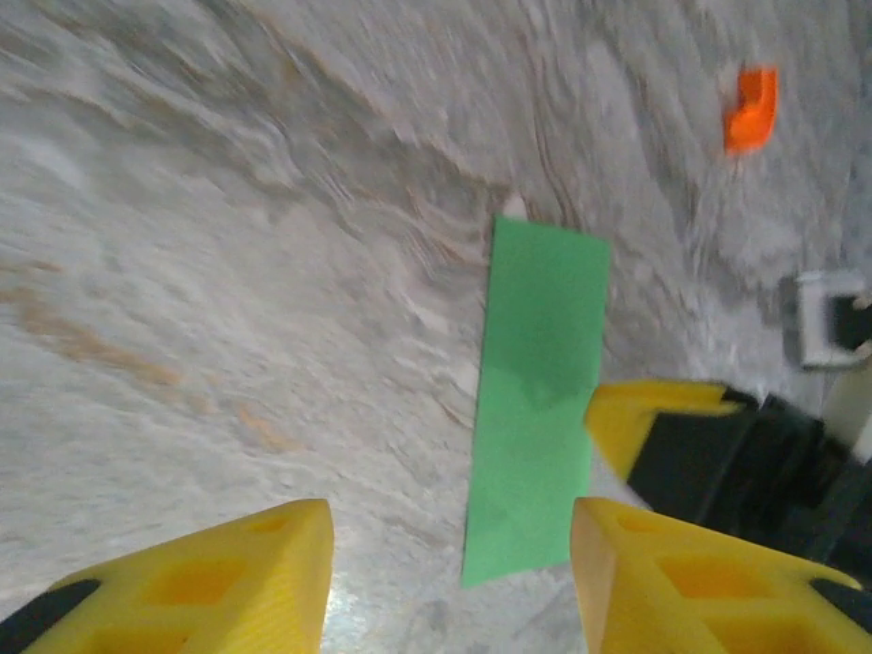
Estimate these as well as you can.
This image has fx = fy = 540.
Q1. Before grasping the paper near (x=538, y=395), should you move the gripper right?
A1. yes

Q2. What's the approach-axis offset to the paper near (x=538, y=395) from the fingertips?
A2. I'd say 7.6 in.

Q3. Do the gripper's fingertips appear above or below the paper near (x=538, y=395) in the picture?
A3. In the picture, the gripper's fingertips are below the paper near (x=538, y=395).

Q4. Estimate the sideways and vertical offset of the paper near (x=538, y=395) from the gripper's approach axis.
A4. It's 2.0 in right and 3.8 in down in the gripper's frame.

